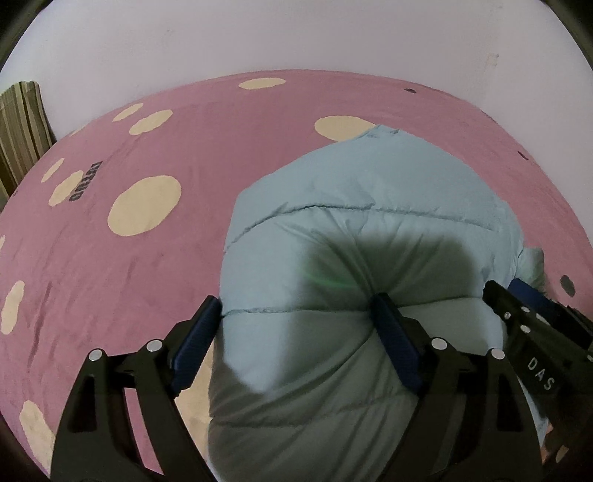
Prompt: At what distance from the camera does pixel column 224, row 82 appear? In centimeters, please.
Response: 45.7 centimeters

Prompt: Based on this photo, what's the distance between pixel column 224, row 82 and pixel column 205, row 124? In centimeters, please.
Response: 26.5 centimeters

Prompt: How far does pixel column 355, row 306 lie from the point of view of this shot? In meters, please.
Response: 0.096 meters

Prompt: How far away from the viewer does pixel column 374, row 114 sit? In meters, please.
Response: 0.332 meters

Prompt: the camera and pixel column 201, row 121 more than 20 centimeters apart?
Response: yes

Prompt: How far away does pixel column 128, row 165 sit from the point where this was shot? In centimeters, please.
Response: 26.0 centimeters

